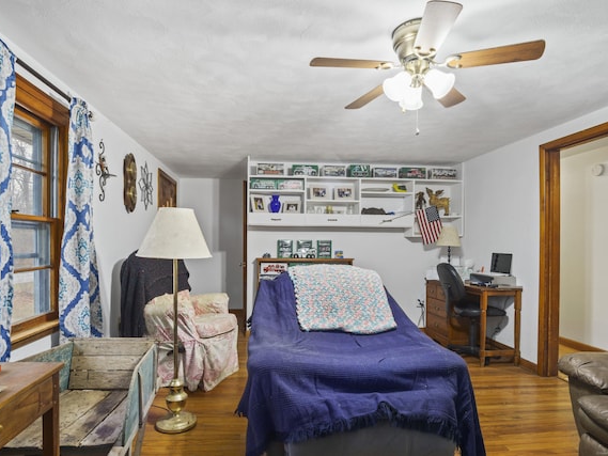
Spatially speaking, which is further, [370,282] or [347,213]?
[347,213]

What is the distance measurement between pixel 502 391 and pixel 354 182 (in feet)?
9.42

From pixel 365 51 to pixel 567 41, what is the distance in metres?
1.03

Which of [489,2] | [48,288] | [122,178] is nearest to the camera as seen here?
[489,2]

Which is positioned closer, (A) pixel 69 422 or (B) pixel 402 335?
(A) pixel 69 422

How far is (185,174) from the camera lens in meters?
5.52

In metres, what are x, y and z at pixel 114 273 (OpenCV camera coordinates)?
(-1.72, 0.42, 3.04)

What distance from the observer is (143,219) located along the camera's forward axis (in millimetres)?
3877

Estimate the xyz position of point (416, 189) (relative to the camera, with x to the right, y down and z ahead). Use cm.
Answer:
(159, -55, 492)

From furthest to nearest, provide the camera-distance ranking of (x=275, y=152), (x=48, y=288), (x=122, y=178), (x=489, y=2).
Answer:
(x=275, y=152) → (x=122, y=178) → (x=48, y=288) → (x=489, y=2)

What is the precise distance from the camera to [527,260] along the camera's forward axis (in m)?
3.65

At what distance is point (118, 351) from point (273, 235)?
299cm

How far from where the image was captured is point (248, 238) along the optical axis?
185 inches

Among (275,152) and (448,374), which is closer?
(448,374)

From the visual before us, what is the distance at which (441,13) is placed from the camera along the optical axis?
4.17 feet

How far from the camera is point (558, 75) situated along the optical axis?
221 centimetres

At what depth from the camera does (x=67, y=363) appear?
5.99 ft

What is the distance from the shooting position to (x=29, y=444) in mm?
1348

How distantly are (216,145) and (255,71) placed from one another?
184cm

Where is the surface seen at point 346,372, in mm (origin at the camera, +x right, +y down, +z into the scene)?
(205, 699, 1664)

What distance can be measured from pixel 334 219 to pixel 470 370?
225 cm

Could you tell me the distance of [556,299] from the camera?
3401mm

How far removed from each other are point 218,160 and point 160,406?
2.99 m
